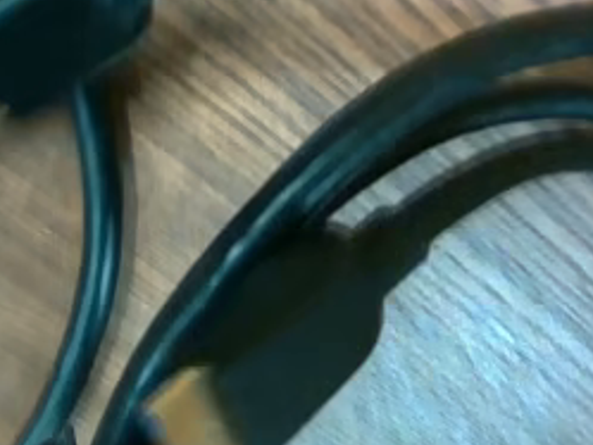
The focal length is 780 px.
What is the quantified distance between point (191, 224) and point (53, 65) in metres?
0.036

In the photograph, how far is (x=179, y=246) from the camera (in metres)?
0.109

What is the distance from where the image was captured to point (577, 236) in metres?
0.125

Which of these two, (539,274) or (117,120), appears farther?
(539,274)

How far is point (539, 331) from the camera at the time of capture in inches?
5.08

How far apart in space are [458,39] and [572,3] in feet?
0.062

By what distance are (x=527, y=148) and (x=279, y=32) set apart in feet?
0.125

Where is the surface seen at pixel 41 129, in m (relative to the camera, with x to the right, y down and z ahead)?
(-0.034, -0.012, 0.099)

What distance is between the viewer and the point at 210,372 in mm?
79

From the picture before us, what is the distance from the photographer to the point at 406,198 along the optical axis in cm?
11.4

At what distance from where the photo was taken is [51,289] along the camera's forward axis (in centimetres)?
10.6

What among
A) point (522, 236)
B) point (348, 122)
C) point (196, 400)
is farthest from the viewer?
point (522, 236)

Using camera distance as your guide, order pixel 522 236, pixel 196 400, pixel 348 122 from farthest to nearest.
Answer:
pixel 522 236
pixel 348 122
pixel 196 400

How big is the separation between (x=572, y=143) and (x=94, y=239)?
67mm

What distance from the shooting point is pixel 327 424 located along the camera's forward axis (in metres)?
0.126

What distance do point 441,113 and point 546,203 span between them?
2.7cm

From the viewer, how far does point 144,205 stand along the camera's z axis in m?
0.106

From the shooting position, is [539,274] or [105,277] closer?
[105,277]

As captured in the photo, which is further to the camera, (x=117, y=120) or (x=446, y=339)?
(x=446, y=339)

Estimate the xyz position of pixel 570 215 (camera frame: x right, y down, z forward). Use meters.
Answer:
(0.038, -0.001, 0.123)

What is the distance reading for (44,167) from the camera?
10.1 cm

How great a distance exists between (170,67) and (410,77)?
0.030 m

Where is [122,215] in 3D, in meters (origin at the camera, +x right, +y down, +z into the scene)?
(-0.024, -0.001, 0.105)
